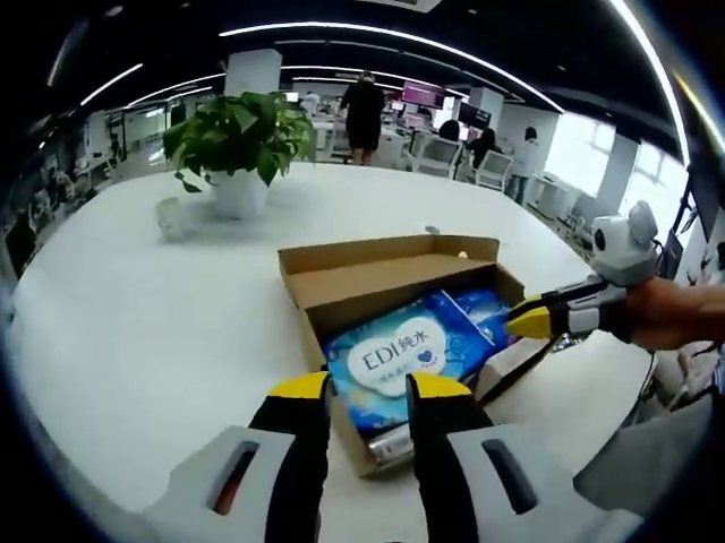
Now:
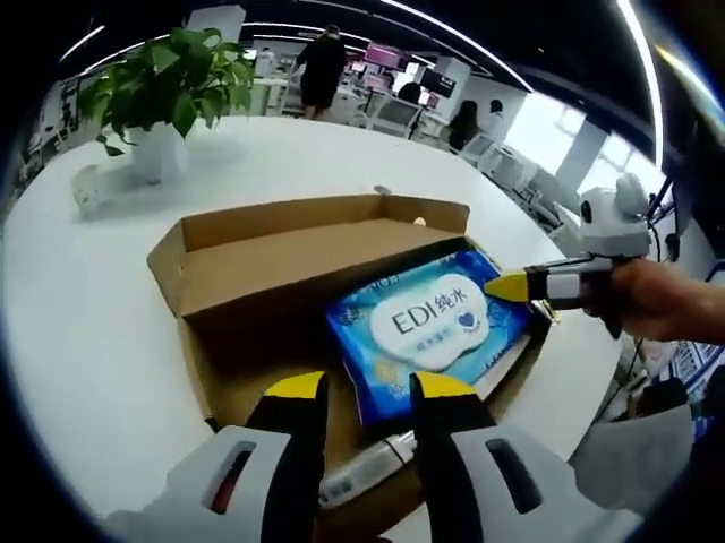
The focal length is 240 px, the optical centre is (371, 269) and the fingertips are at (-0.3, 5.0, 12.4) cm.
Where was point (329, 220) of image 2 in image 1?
[394, 255]
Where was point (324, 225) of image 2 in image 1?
[390, 259]
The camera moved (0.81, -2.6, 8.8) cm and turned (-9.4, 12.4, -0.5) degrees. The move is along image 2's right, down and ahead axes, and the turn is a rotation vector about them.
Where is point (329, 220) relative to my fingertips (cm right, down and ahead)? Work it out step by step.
Same point in image 1: (394, 255)
Lens distortion: too large to triangulate
Depth ≈ 32.5 cm
Right of the camera ≈ -5.9 cm
Down from the camera ≈ -6.8 cm
From the fingertips = (right, down, depth) - fingertips = (-5.9, -6.8, 32.5) - (-0.3, 5.0, 12.4) = (-5.6, -11.8, 20.1) cm
If I closed now, would that point be between the fingertips? no
